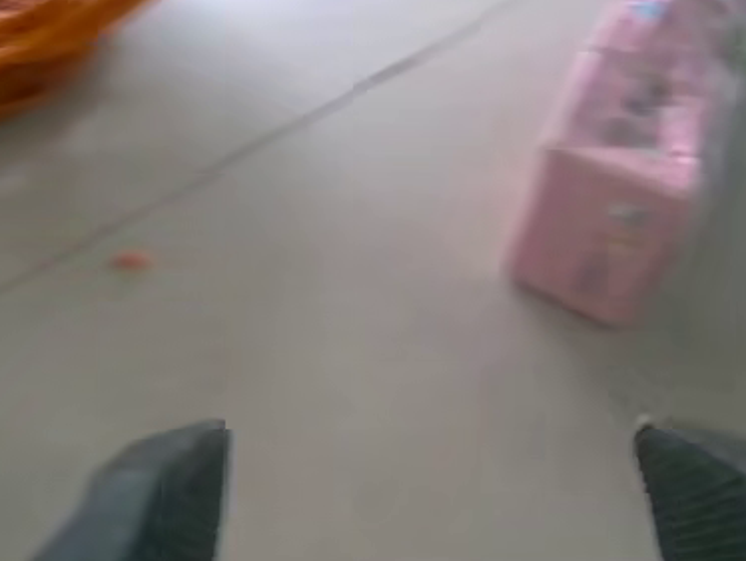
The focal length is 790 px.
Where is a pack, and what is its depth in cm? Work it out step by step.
Pixel: (653, 140)
Endpoints: (569, 73), (724, 135)
Size in the image = √((724 - 569)² + (135 - 73)²) = 167 px
True size ≈ 5.2 cm
Depth = focal length × true size / size in the image = 790 × 5.2 / 167 = 24.6 cm
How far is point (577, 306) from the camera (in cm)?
26.2
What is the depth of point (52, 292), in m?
0.237
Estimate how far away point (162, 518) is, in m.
0.072
